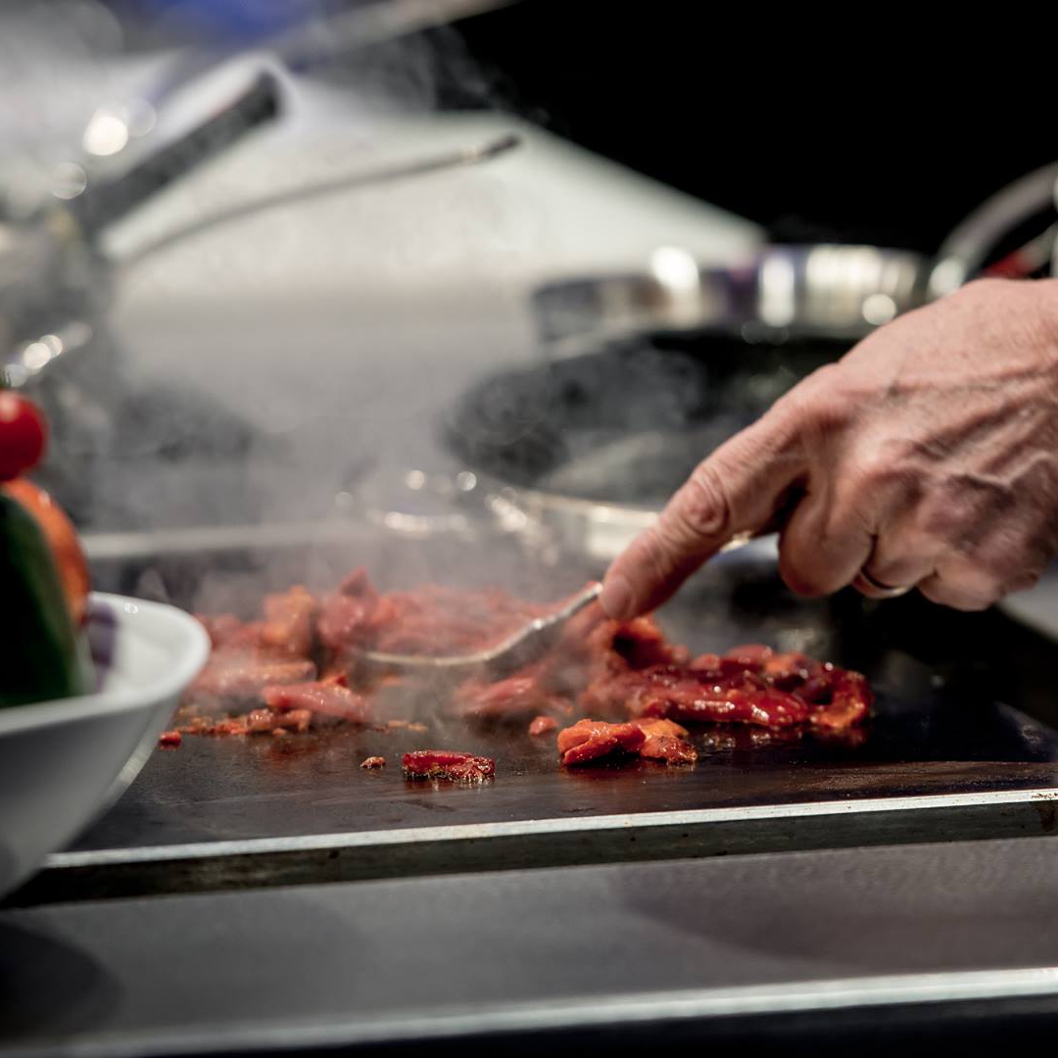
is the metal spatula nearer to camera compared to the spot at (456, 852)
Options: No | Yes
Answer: No
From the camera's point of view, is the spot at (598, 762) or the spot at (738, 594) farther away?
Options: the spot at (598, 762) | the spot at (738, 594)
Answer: the spot at (738, 594)
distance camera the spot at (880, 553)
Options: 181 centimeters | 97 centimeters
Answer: 97 centimeters
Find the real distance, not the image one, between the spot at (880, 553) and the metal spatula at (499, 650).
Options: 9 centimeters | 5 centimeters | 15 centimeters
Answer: 15 centimeters
